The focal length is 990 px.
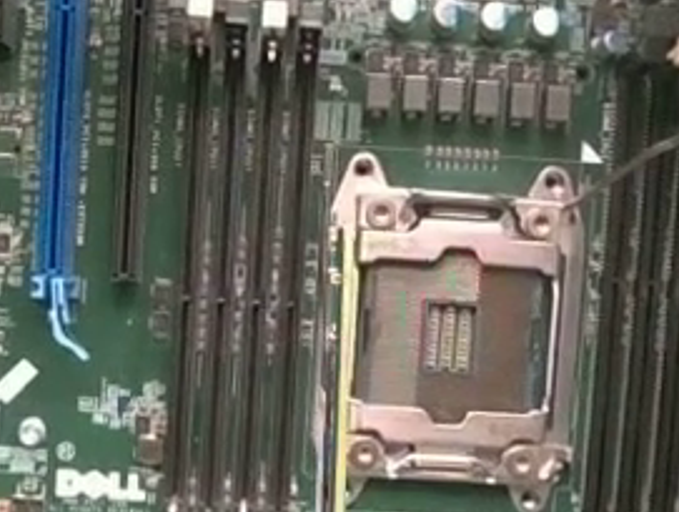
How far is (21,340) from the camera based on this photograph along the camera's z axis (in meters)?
0.284

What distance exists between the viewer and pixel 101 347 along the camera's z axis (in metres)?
0.286

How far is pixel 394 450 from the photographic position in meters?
0.291

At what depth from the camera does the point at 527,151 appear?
0.300m

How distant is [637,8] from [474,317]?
0.103 metres

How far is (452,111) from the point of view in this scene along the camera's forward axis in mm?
291

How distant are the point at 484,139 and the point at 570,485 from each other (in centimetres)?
10.7

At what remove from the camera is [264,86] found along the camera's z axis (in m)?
0.290

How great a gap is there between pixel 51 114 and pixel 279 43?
6.7 centimetres

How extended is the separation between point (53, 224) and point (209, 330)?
0.054m

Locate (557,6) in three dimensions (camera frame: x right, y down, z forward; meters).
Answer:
(0.063, -0.072, 0.302)

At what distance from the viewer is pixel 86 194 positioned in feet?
0.942

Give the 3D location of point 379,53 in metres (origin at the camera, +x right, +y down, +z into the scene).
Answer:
(0.011, -0.058, 0.295)

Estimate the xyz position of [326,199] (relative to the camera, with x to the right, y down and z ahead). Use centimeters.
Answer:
(-0.4, -1.6, 29.3)

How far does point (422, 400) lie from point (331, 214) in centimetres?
6.1

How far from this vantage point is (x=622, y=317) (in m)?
0.297

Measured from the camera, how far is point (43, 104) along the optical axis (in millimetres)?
281
